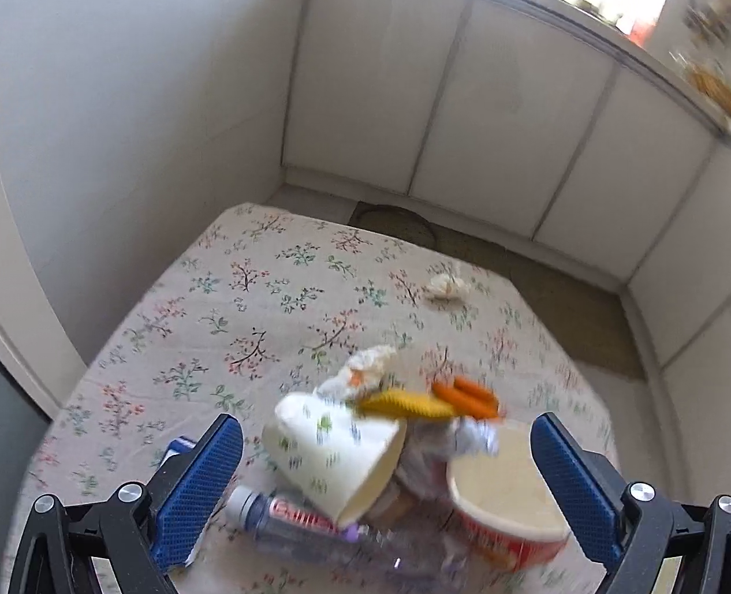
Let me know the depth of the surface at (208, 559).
0.202 m
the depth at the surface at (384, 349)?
0.357 m
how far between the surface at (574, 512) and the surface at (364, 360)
0.276 m
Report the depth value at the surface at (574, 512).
0.068 m
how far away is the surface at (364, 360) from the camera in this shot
0.339 m
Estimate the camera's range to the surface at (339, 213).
1.048 m
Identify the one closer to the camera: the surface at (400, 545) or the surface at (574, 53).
the surface at (400, 545)
